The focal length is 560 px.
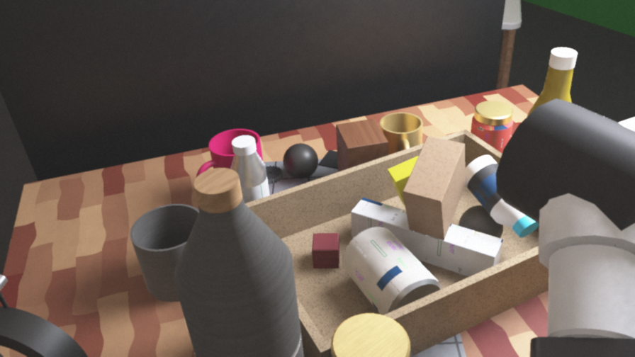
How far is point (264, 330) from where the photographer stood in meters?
0.41

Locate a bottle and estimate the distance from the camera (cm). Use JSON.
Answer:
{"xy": [490, 199], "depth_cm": 69.7}

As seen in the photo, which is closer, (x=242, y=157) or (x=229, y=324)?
(x=229, y=324)

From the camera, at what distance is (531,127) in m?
0.46

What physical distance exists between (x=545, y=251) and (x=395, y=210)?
1.067ft

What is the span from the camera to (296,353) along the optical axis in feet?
1.49

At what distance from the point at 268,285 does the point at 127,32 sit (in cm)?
72.9

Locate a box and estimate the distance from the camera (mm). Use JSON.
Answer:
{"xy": [444, 253], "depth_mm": 710}

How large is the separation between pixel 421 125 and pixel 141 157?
56.1 cm

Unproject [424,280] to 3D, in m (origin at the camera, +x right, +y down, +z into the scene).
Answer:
(0.116, 0.110, 0.612)

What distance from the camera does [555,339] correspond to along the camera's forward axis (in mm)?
392

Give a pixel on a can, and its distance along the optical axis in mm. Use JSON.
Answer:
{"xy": [387, 270], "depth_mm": 629}

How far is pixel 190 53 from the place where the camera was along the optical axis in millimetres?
1026

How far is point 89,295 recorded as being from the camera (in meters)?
0.73

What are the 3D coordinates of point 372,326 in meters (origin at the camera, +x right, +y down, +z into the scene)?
(0.048, 0.129, 0.491)

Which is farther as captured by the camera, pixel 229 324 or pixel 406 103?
pixel 406 103

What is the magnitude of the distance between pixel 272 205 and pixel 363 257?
158mm

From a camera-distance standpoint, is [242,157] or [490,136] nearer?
[242,157]

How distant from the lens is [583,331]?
0.38m

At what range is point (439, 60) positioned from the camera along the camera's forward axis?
1185mm
